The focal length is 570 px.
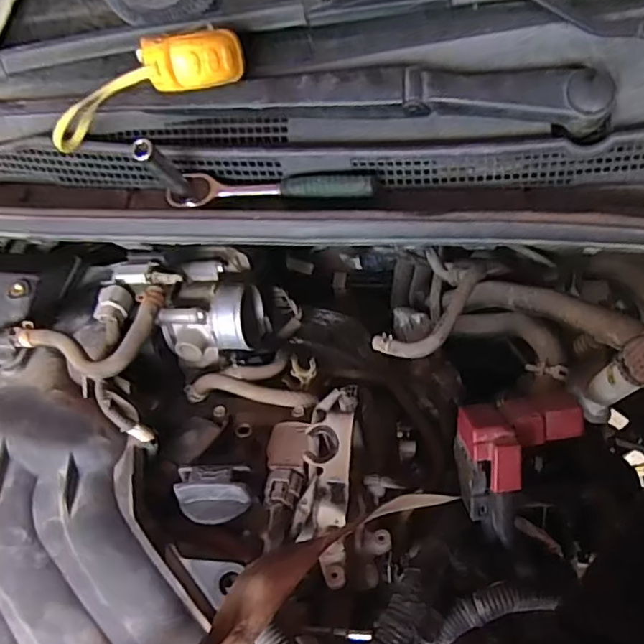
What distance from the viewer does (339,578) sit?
42.5 centimetres

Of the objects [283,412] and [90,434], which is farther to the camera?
[283,412]

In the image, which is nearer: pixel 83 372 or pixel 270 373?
pixel 83 372

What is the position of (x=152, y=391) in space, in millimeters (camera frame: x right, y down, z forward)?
(-142, 64, 517)

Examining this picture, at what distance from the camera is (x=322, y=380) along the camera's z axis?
0.555 m

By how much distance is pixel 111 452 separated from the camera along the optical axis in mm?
445

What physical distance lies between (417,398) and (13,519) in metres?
0.374

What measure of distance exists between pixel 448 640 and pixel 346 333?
363 mm

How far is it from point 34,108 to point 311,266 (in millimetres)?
338

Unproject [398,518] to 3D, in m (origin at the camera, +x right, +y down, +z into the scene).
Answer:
(0.069, 0.179, 0.496)

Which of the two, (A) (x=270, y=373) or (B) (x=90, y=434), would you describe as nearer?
(B) (x=90, y=434)

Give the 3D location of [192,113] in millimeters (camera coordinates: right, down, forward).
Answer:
(-88, -143, 460)

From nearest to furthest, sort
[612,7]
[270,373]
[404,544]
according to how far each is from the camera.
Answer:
[612,7], [404,544], [270,373]

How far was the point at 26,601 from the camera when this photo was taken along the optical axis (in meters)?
0.416

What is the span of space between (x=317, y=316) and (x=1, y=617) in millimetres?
416

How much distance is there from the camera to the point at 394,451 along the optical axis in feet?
1.835

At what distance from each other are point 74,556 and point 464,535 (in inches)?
12.12

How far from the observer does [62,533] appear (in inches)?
16.97

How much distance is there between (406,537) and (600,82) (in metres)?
0.384

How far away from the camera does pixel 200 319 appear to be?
51.5 cm

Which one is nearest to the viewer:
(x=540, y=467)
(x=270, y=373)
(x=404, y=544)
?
(x=404, y=544)

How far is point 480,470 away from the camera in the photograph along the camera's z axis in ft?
1.359

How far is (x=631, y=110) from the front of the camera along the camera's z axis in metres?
0.420
